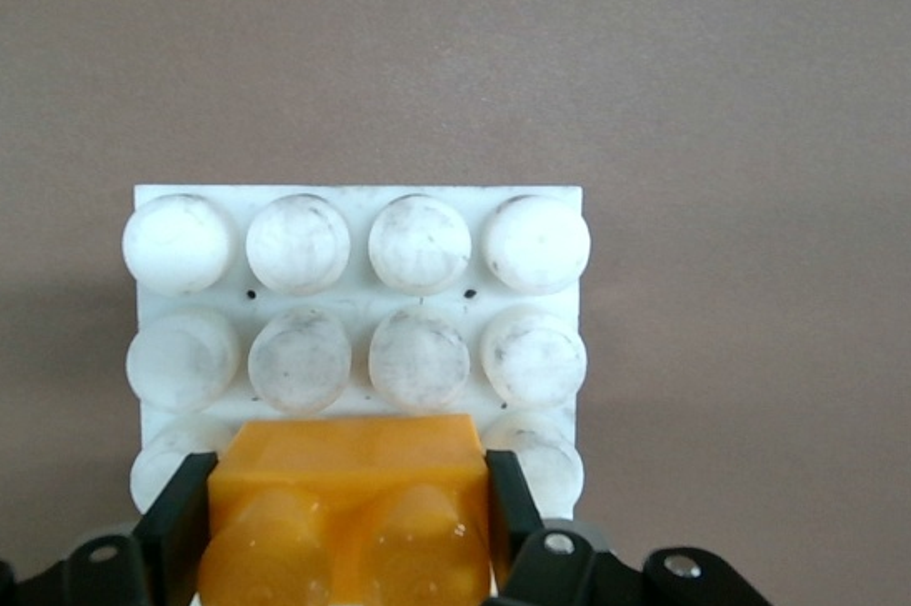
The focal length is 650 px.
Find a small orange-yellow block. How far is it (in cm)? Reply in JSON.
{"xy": [333, 511], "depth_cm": 14.0}
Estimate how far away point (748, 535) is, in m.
0.200
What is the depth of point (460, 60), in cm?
18.6
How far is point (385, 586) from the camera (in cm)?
12.6
